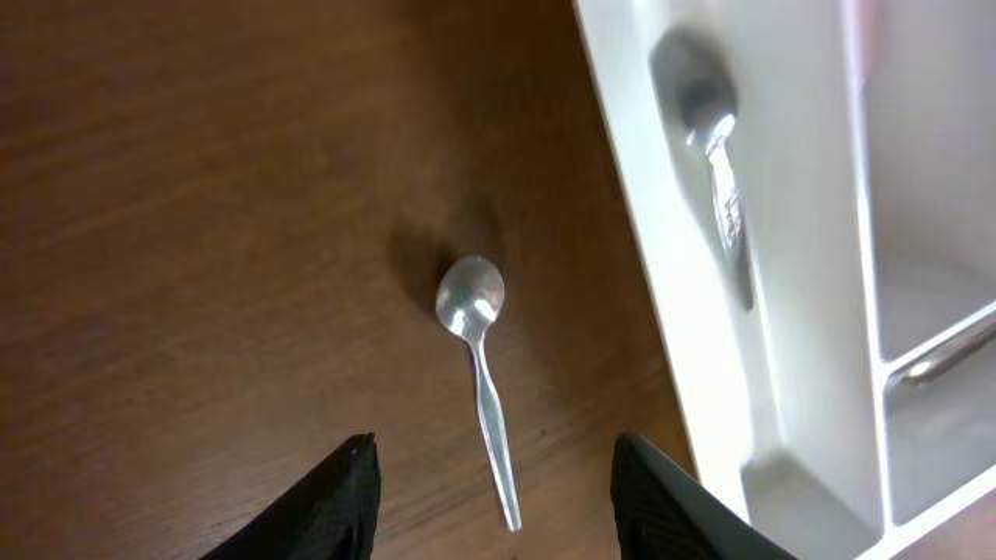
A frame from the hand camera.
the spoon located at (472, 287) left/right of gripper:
Left
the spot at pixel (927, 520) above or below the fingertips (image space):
Below
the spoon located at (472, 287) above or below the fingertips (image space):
Above
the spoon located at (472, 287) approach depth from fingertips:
10.3 centimeters
